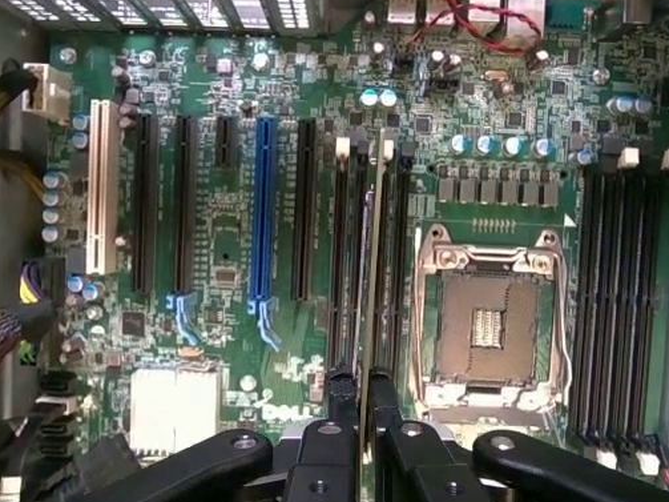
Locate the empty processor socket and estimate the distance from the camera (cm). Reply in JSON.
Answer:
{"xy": [484, 321], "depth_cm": 26.7}

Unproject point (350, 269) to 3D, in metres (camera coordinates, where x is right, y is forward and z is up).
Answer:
(0.008, 0.264, -0.009)

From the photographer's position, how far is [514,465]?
0.099 metres

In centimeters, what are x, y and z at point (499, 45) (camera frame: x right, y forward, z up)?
(7.9, 25.1, 9.9)

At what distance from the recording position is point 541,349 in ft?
0.883

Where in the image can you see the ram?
(375, 264)

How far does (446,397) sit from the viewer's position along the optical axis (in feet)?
0.875

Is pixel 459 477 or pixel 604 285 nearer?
pixel 459 477

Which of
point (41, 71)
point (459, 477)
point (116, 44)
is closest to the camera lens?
point (459, 477)

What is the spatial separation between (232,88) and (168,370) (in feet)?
0.487

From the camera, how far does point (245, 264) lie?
0.268m

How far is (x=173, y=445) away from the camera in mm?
266

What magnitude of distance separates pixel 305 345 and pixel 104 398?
0.362 ft

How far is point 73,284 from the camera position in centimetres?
26.0

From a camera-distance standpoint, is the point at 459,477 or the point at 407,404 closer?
the point at 459,477

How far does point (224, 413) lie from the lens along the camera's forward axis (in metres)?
0.272

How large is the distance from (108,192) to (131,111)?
0.042 meters

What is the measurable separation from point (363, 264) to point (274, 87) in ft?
0.328

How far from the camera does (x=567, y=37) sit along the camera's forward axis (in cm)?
26.0
